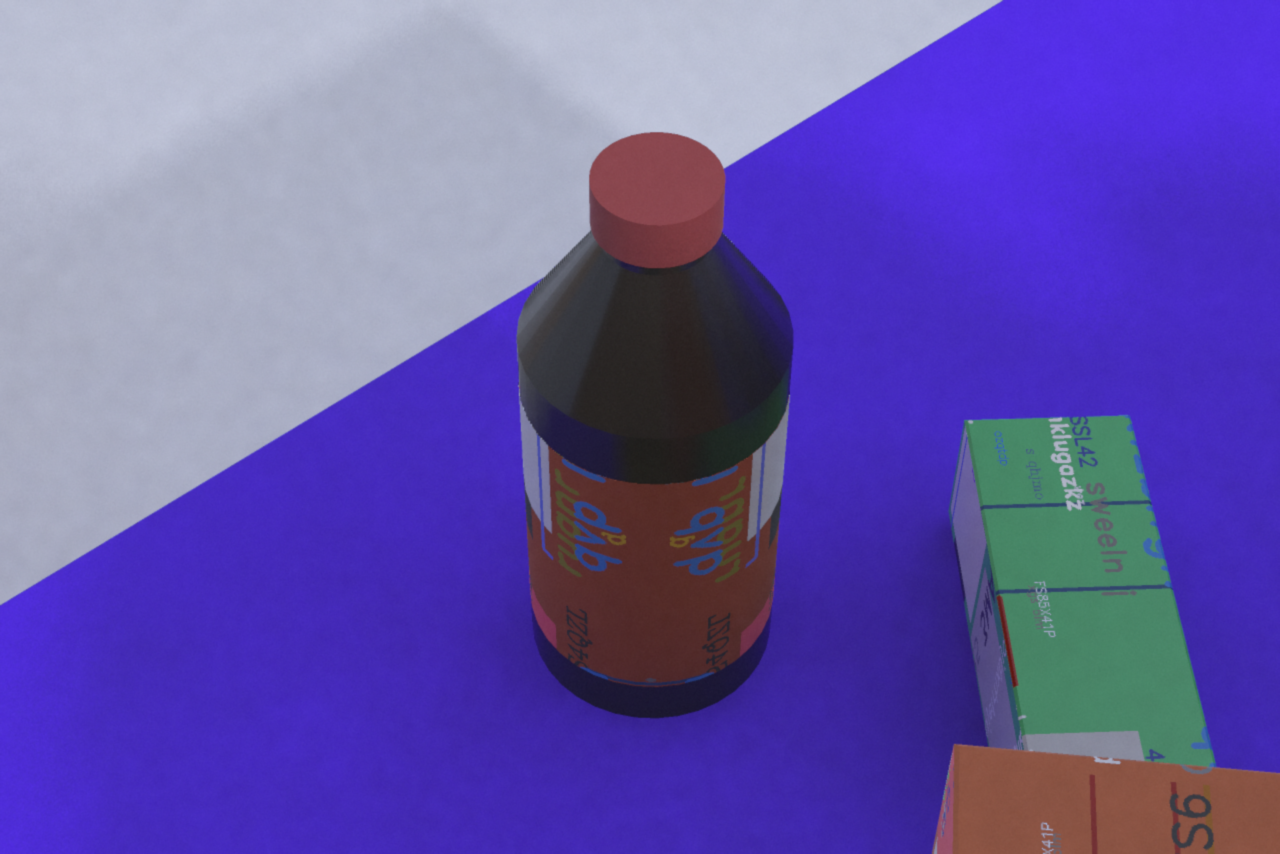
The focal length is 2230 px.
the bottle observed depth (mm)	505
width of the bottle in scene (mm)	63
